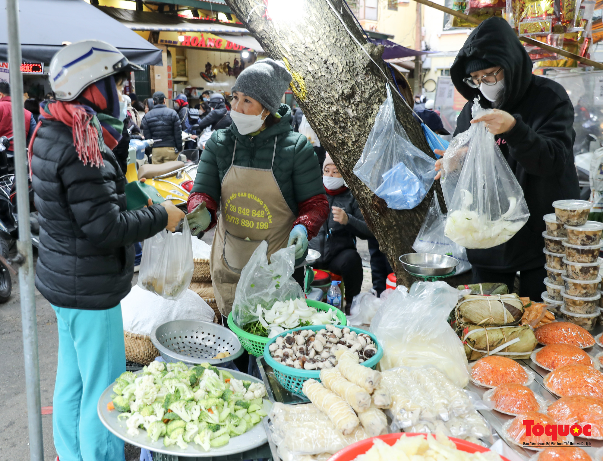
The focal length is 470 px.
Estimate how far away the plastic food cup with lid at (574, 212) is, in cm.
210.7
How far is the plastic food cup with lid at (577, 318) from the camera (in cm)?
220.7
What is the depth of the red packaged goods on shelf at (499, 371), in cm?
179.6
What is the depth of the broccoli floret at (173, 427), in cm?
168.0
